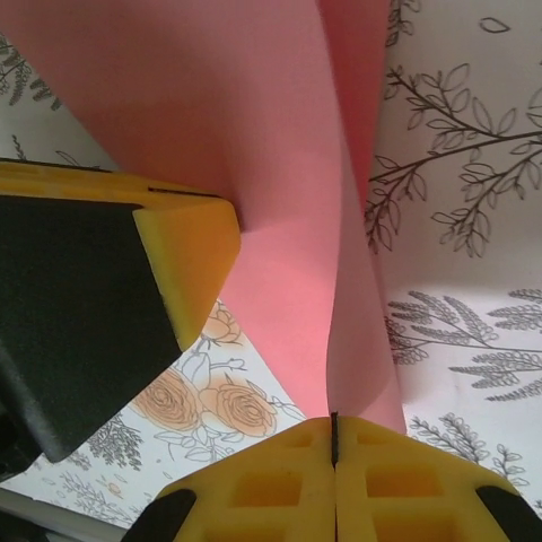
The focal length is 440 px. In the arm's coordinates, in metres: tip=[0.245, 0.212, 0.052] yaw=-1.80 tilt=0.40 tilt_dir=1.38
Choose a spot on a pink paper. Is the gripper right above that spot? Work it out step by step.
Pink paper: pixel (206, 95)
Spot straight below the gripper: (385, 338)
Offset right in the picture: about -0.051 m
Offset up in the picture: about 0.064 m
Picture right, in the arm's axes = (cos(yaw), sin(yaw)) = (cos(-1.80), sin(-1.80)) = (-0.227, -0.974)
Picture up, in the arm's axes = (-sin(yaw), cos(yaw)) = (0.974, -0.227)
Move = offset right * picture right + offset up * picture up = -0.051 * (-0.227, -0.974) + 0.064 * (0.974, -0.227) = (0.074, 0.035) m
Goal = tip + move = (0.245, 0.212) + (0.074, 0.035) = (0.319, 0.247) m
Length of the move = sqrt(0.074^2 + 0.035^2) = 0.082 m
Lined up (within 0.02 m)? 0.082 >= 0.02, so no
